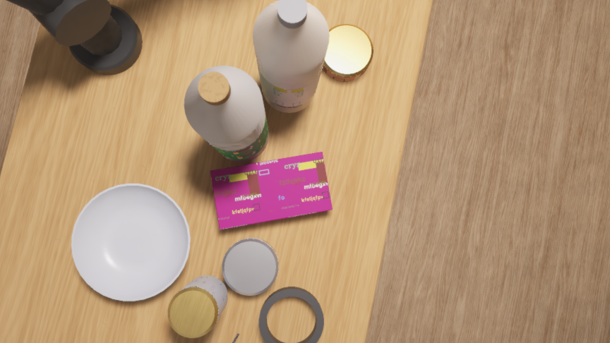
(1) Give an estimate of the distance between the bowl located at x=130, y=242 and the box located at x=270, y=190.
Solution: About 23.2 centimetres.
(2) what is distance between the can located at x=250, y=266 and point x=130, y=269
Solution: About 18.7 centimetres.
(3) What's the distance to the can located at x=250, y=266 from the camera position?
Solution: About 73.8 centimetres.
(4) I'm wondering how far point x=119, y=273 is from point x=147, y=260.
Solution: About 4.5 centimetres.
